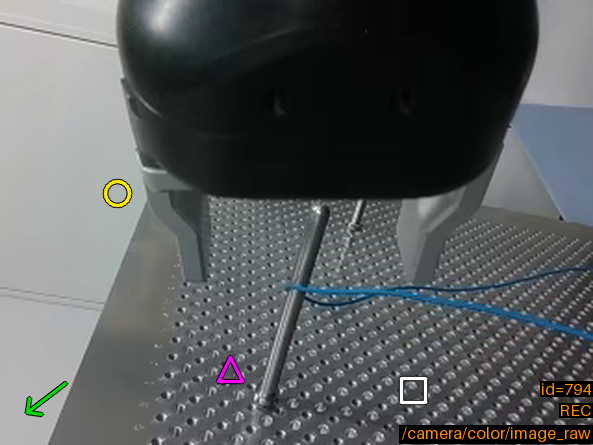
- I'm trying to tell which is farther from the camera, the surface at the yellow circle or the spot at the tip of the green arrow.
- the surface at the yellow circle
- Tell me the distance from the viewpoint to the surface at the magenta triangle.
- 41.8cm
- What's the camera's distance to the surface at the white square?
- 45.0cm
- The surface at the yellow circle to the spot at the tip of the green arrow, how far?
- 51.9cm
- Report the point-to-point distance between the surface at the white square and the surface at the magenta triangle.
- 14.8cm
